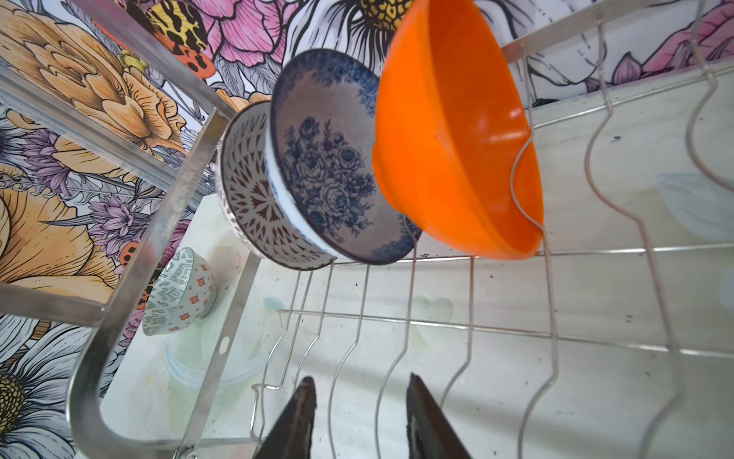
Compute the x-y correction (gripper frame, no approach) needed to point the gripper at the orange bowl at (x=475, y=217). 1.5 in to the right, then 2.2 in up.
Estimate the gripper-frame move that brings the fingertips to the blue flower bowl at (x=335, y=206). 0.6 in to the left, then 1.0 in up, then 4.5 in forward.
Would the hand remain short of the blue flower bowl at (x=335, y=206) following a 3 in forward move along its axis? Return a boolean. True
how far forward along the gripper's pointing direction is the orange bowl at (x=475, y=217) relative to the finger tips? About 0.6 in.
